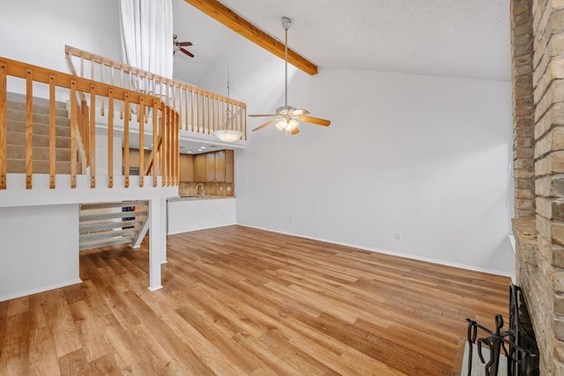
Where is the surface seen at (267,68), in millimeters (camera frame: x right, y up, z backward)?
(-385, 3170, -6410)

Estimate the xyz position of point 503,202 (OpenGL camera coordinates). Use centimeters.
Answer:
(306, -21, -334)

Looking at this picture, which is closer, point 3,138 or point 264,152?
point 3,138

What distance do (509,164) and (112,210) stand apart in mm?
6709

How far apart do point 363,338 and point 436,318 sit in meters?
0.86

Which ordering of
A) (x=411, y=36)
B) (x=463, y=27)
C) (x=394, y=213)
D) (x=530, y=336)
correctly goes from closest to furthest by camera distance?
(x=530, y=336), (x=463, y=27), (x=411, y=36), (x=394, y=213)

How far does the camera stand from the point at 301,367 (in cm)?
171

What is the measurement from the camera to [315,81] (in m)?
5.31

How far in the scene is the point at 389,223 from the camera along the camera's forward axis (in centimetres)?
434

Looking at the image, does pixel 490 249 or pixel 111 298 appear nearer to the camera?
pixel 111 298

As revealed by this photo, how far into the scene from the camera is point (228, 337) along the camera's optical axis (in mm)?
2029

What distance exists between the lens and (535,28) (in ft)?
3.50

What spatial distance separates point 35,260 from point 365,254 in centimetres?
464

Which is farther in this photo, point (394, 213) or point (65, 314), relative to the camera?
point (394, 213)

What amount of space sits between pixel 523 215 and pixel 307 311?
201 cm

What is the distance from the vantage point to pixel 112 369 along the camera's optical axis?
1.68 metres

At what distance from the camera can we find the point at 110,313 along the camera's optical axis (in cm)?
238

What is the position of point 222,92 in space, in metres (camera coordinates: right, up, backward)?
(-1.90, 3.07, -7.73)

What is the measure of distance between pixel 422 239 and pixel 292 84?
4.30 m

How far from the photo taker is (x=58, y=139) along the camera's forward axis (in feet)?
11.2

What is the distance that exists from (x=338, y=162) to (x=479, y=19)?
3037 mm

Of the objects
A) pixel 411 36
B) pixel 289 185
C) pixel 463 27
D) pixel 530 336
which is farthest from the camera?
pixel 289 185

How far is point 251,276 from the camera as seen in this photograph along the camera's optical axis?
3309 mm
